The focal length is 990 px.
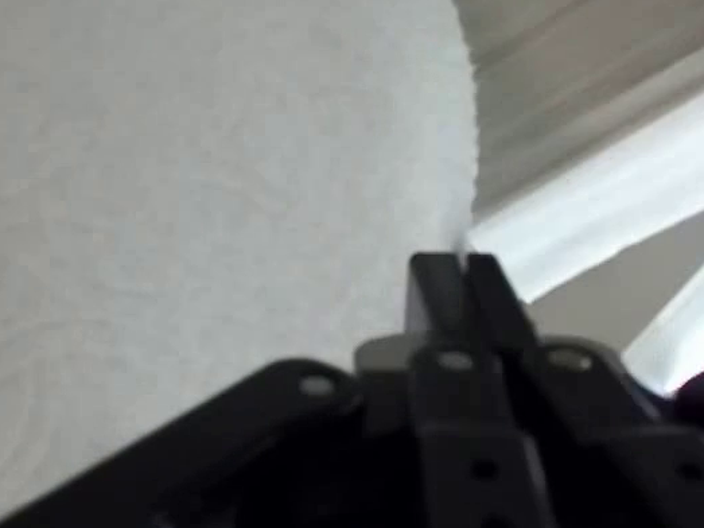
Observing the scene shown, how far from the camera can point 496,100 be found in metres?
0.33

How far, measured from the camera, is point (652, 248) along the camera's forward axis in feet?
2.19

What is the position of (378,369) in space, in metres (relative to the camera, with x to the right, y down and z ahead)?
(0.003, 0.014, 0.136)

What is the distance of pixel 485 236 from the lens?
329 millimetres

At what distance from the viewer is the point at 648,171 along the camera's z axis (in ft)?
1.08

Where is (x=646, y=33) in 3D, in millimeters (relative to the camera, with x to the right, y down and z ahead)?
(93, -74, 319)

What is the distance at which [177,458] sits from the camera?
0.10 meters

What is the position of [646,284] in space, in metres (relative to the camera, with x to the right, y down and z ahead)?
(0.194, 0.013, 0.676)

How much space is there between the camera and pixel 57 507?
0.316 ft

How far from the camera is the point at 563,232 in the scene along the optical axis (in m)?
0.34

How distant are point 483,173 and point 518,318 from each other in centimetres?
18.5

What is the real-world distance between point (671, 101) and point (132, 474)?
0.25 meters

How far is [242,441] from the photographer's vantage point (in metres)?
0.11

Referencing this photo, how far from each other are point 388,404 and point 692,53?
0.22 m

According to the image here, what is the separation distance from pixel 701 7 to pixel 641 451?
0.807ft

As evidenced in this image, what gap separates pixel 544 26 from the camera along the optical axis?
0.34 m
